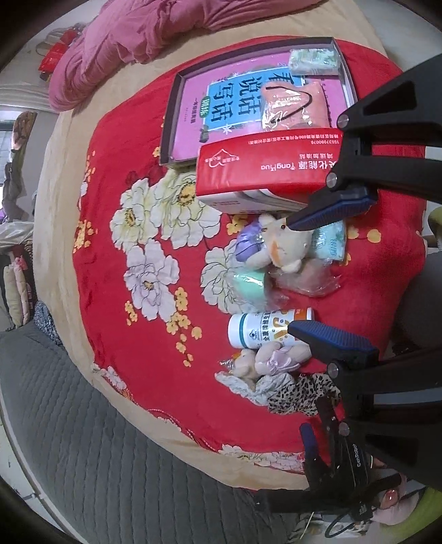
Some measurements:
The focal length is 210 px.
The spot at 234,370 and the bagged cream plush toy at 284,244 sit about 158 mm from each other.
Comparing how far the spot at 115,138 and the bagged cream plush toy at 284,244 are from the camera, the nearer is the bagged cream plush toy at 284,244.
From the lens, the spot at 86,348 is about 601 mm away.
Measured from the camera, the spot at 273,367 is 226 mm away.
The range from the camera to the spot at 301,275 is 214 mm.
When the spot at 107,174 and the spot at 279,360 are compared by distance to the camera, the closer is the spot at 279,360.
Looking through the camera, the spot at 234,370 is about 234 mm away.
